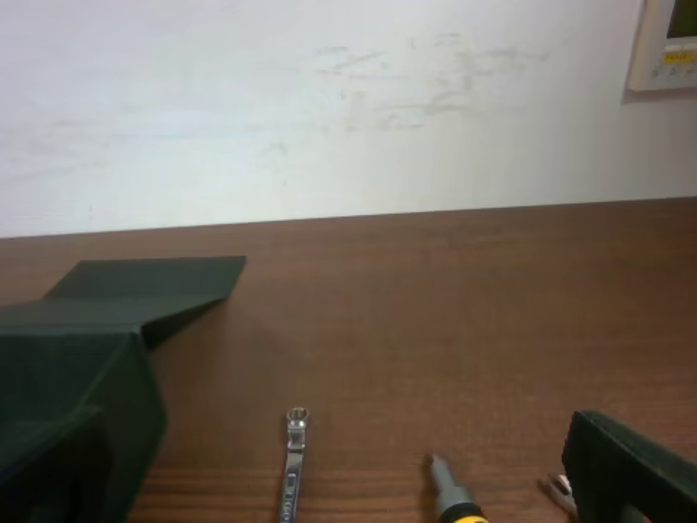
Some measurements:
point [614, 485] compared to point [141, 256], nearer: point [614, 485]
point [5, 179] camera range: 0.595 meters
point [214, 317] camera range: 0.437 meters
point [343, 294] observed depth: 0.461 meters
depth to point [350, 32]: 0.532 meters
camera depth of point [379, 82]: 0.558 meters
